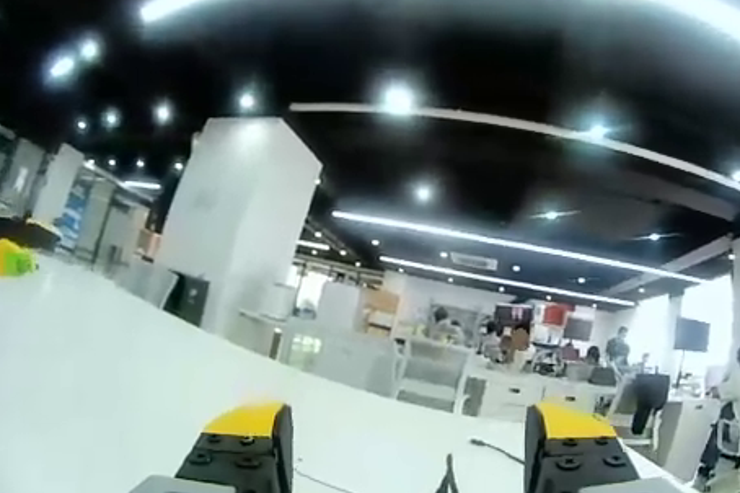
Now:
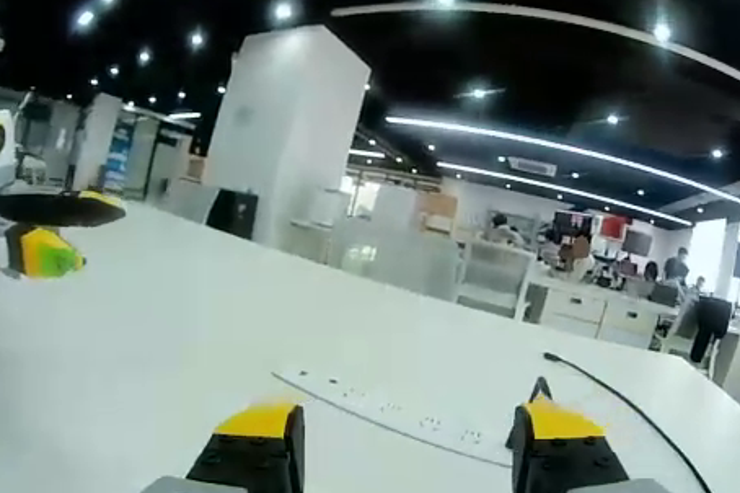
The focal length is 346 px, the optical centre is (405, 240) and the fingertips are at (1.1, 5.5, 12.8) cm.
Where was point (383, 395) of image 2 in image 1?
[336, 469]
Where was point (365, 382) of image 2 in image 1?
[315, 457]
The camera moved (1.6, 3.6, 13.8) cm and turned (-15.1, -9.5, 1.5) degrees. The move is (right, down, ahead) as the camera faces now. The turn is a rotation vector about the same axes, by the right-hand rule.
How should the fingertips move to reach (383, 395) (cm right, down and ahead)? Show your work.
Same point in image 1: (336, 469)
Lens distortion: too large to triangulate
Estimated depth ≈ 34.4 cm
Right of the camera ≈ -2.3 cm
Down from the camera ≈ 16.7 cm
From the fingertips = (right, down, depth) - fingertips = (-2.3, 16.7, 34.4) - (1.1, 5.5, 12.8) = (-3.4, 11.2, 21.6) cm
Between the fingers? no
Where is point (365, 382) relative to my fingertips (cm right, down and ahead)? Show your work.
Same point in image 1: (315, 457)
Lens distortion: too large to triangulate
Estimated depth ≈ 36.4 cm
Right of the camera ≈ -4.4 cm
Down from the camera ≈ 16.0 cm
From the fingertips = (right, down, depth) - fingertips = (-4.4, 16.0, 36.4) - (1.1, 5.5, 12.8) = (-5.5, 10.5, 23.6) cm
Between the fingers? no
